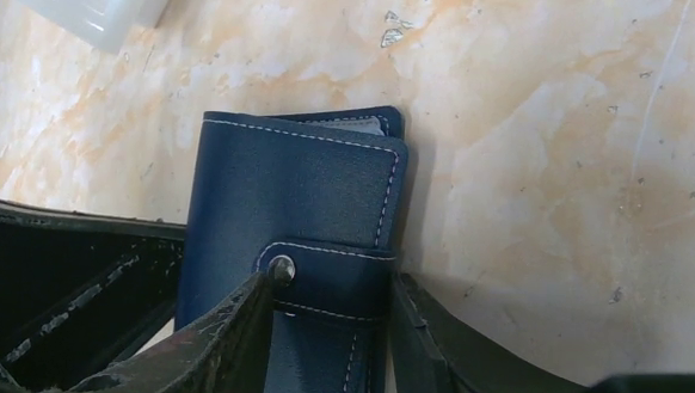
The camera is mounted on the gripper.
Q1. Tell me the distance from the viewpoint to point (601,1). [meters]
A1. ~0.13 metres

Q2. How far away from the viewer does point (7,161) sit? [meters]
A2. ~0.36 metres

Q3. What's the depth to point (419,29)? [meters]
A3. ~0.16 metres

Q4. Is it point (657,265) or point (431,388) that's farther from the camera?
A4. Point (657,265)

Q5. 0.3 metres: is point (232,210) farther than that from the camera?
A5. No

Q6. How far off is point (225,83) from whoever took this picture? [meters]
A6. ~0.22 metres

